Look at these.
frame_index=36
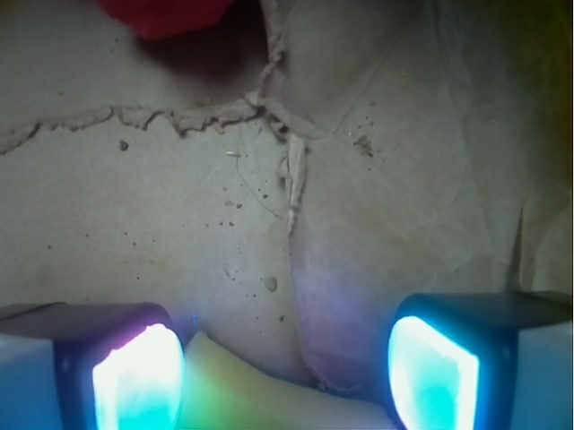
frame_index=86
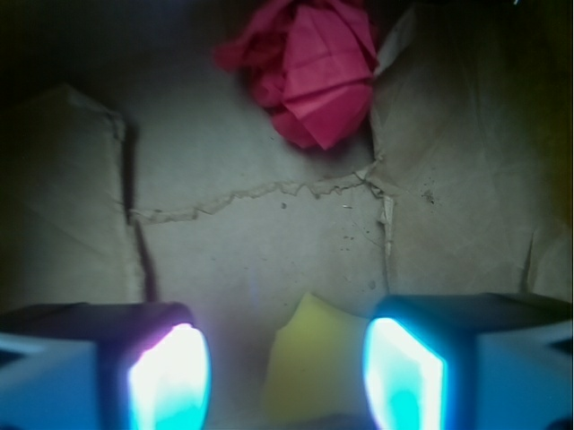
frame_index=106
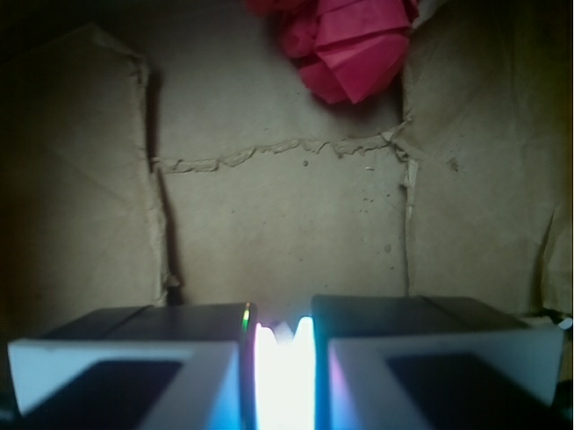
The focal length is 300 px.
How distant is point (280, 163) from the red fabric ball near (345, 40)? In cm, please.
5.5
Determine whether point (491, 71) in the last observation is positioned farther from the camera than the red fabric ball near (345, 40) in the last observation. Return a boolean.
true
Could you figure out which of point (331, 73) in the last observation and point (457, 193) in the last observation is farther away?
point (457, 193) in the last observation
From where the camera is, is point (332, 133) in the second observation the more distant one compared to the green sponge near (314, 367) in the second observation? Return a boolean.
false
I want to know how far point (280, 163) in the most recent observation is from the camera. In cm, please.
12.8
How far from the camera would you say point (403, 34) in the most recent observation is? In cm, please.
8.1
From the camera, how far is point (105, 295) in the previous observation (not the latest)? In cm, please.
12.4
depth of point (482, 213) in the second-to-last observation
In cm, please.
12.4
